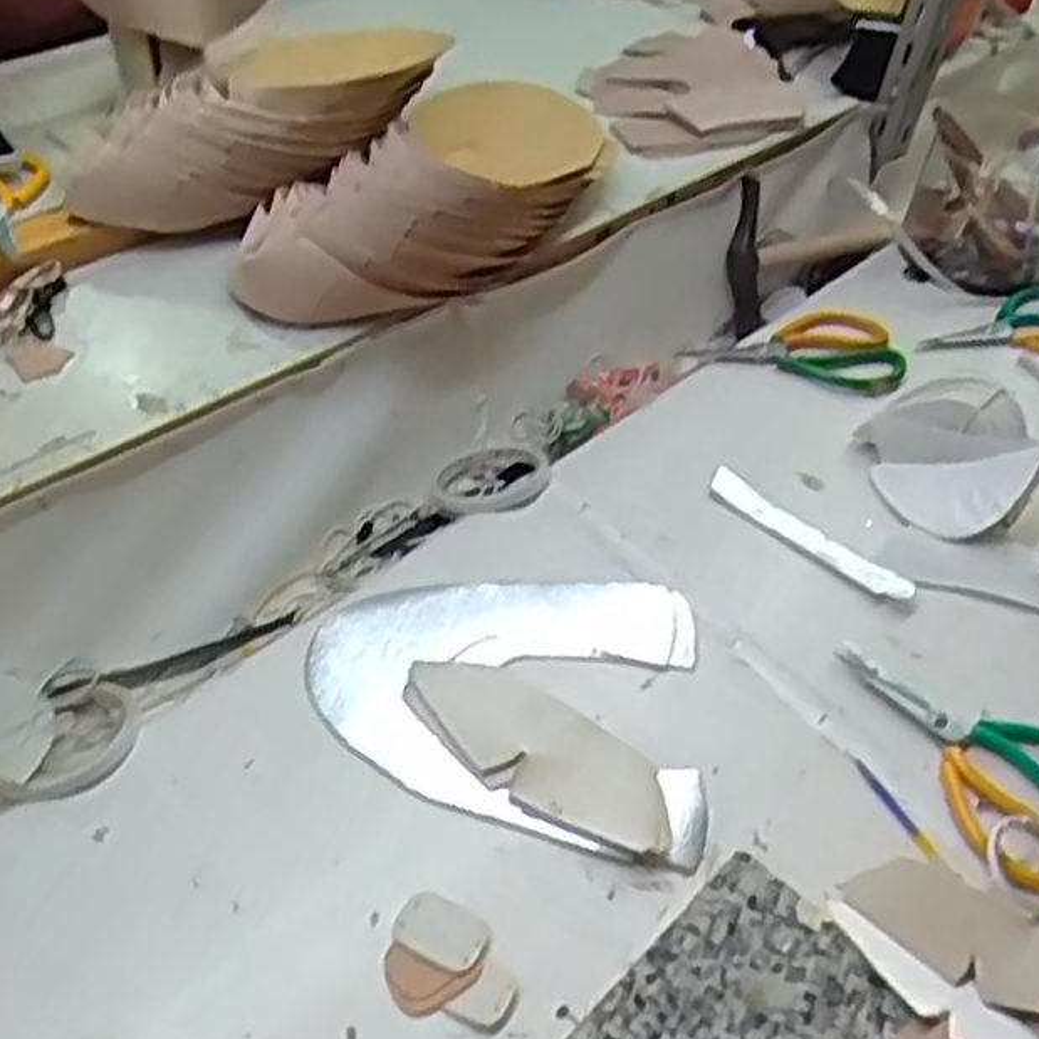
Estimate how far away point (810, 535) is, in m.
0.85
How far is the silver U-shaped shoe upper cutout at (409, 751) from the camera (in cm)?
74.4
